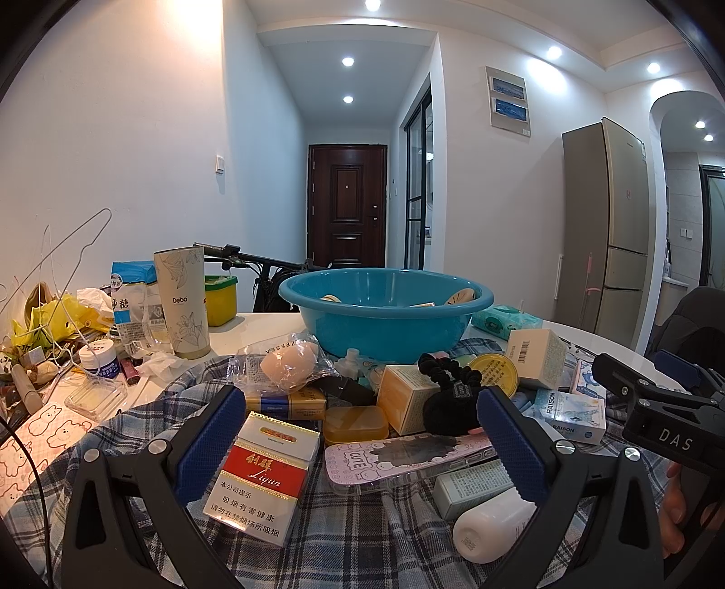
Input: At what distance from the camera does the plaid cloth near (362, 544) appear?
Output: About 13.0 cm.
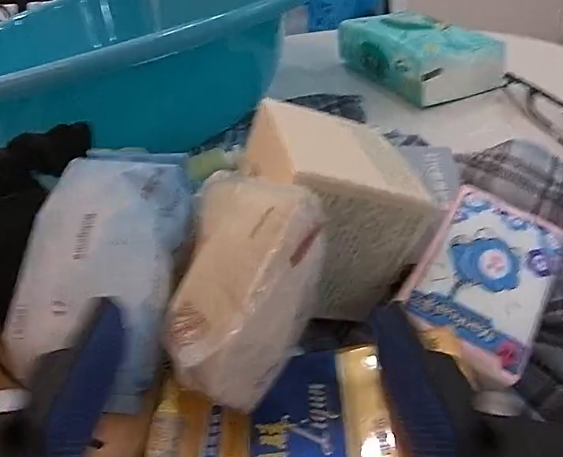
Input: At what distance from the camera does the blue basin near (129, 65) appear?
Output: About 21.9 cm.
